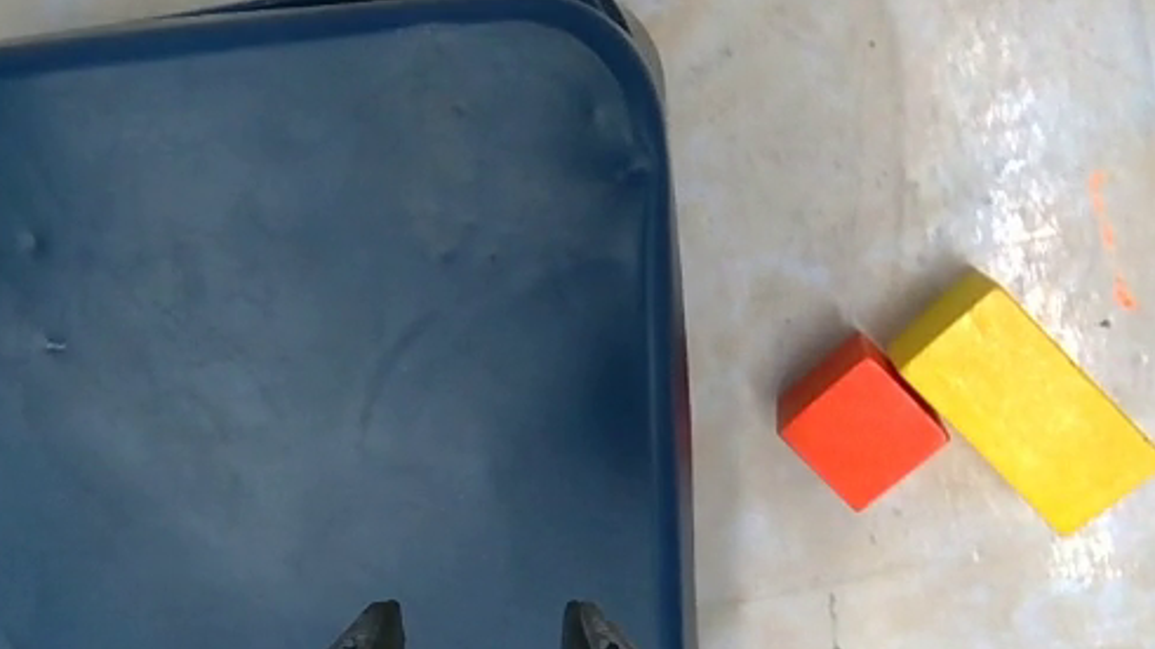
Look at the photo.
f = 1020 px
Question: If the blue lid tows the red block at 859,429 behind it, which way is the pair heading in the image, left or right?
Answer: left

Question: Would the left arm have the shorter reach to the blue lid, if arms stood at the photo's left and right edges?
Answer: yes

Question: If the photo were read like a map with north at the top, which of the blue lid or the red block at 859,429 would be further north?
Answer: the blue lid

